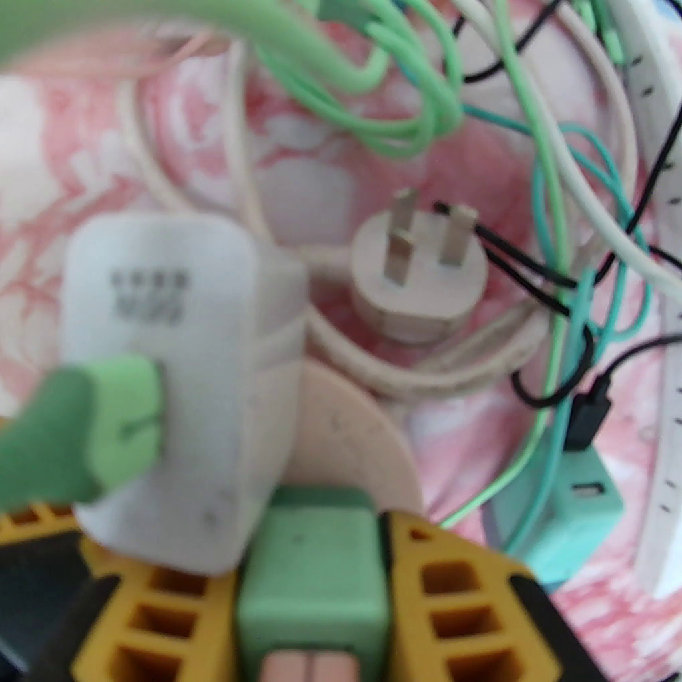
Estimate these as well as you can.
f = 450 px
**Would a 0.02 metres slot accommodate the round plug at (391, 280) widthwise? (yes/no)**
No.

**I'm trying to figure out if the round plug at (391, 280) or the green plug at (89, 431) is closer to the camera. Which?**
green plug

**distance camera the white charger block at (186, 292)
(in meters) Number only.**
0.057

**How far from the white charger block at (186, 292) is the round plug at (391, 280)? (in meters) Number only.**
0.064

